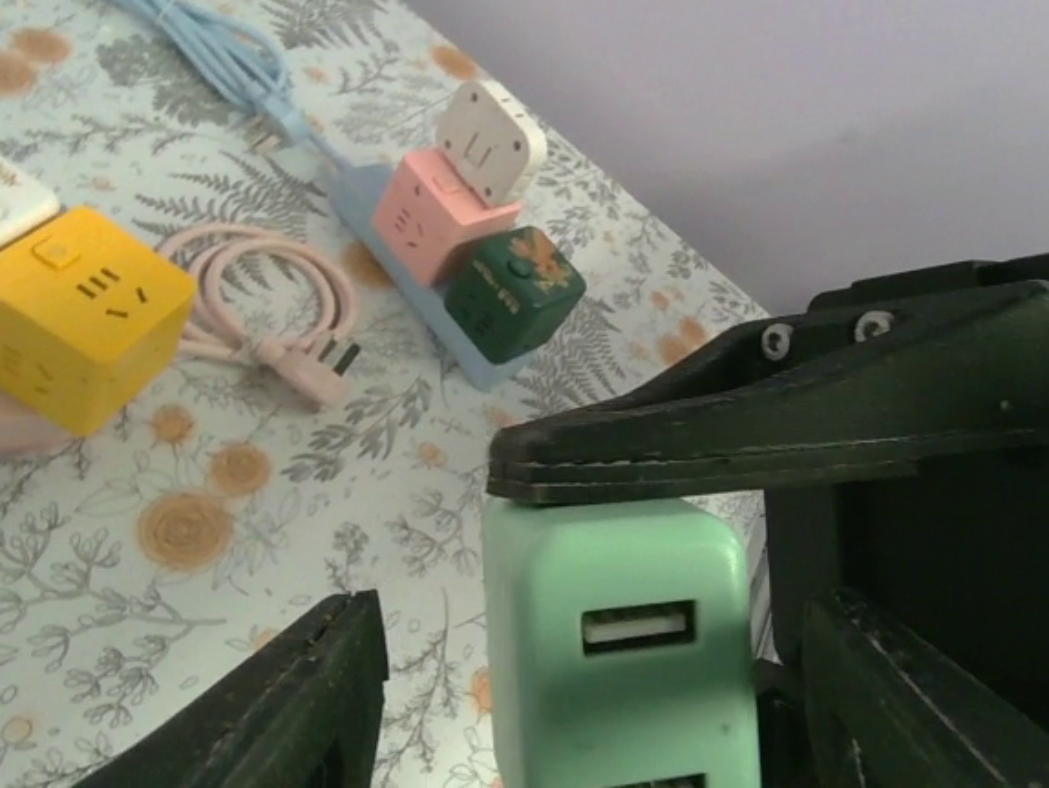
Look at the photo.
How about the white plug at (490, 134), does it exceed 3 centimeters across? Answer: yes
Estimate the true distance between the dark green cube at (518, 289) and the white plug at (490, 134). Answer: about 9.0 centimeters
